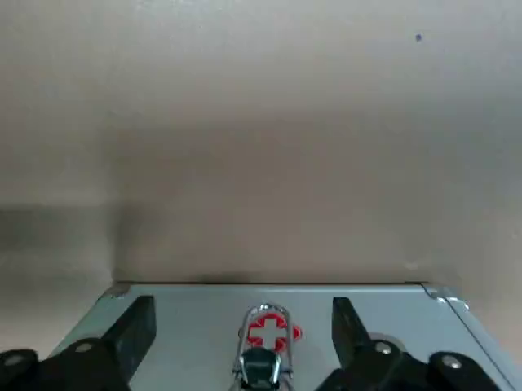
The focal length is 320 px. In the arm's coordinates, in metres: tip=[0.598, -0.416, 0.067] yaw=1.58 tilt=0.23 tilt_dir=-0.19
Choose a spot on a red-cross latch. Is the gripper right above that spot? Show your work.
Red-cross latch: at (269, 333)
Where the gripper would land: (256, 239)
Offset right in the picture: about 0.011 m
Offset up in the picture: about -0.027 m
Picture right, in the arm's axes = (cos(yaw), sin(yaw)) = (cos(1.58), sin(1.58)) = (-0.009, 1.000)
Picture up, in the arm's axes = (-sin(yaw), cos(yaw)) = (-1.000, -0.009)
Move = offset right * picture right + offset up * picture up = 0.011 * (-0.009, 1.000) + (-0.027) * (-1.000, -0.009) = (0.027, 0.011) m
Target = tip + move = (0.598, -0.416) + (0.027, 0.011) = (0.625, -0.405) m
Distance to move = sqrt(0.027^2 + 0.011^2) = 0.029 m
Lined up (within 0.02 m)? 0.029 >= 0.02, so no
